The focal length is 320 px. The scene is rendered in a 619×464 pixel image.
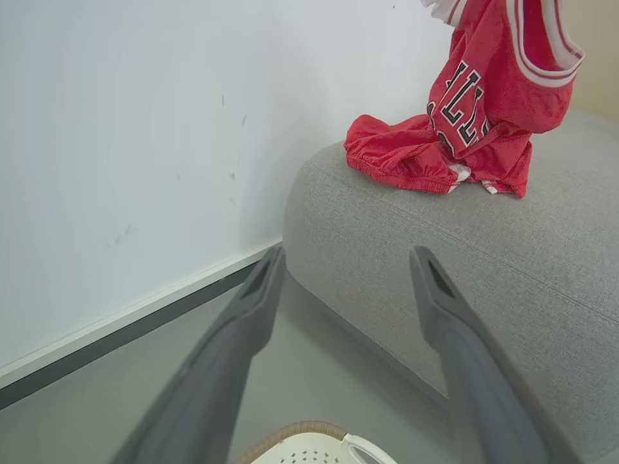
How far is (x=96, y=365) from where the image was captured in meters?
0.518

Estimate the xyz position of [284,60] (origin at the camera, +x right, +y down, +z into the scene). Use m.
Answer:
(-0.040, -0.289, 0.538)

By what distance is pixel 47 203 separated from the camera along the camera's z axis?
40.5cm

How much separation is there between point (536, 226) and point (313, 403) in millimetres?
412

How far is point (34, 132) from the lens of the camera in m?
0.369

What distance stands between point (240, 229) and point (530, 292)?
0.500 metres

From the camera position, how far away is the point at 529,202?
1.187 feet

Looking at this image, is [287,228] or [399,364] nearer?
[399,364]

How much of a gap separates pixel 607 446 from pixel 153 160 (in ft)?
2.176

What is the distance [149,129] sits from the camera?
449 millimetres

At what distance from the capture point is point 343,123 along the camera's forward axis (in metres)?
0.697

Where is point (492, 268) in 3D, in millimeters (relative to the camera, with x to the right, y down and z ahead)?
(202, 40, 316)

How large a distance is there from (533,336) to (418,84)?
2.418ft

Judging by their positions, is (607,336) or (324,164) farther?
(324,164)

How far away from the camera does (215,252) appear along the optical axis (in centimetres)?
61.2

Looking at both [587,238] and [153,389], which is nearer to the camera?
[587,238]

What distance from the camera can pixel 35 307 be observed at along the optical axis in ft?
1.450
